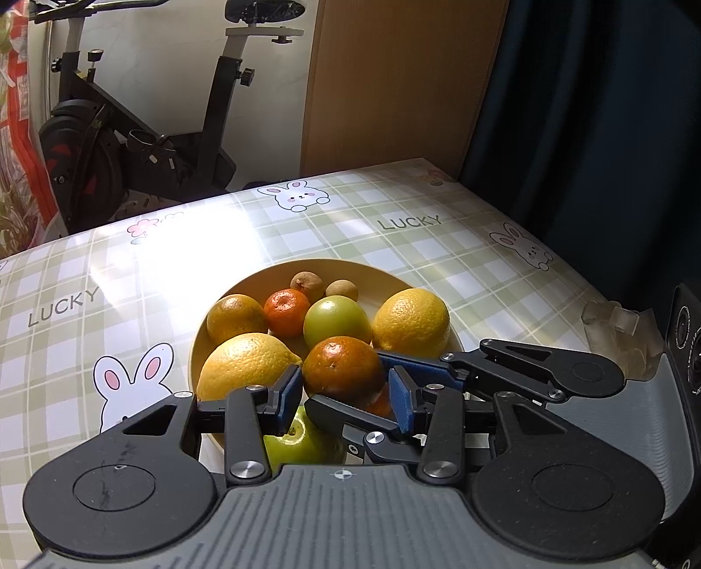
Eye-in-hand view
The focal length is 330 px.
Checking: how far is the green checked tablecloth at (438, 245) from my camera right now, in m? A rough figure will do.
Somewhere near 0.37 metres.
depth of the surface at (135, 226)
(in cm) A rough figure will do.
33 centimetres.
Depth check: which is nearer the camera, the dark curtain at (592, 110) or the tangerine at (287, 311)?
It's the tangerine.
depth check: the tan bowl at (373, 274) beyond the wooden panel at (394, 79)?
No
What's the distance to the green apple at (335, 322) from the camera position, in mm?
Roughly 210 millimetres.
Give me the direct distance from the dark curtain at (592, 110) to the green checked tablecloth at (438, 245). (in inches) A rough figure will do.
My estimate is 13 inches.
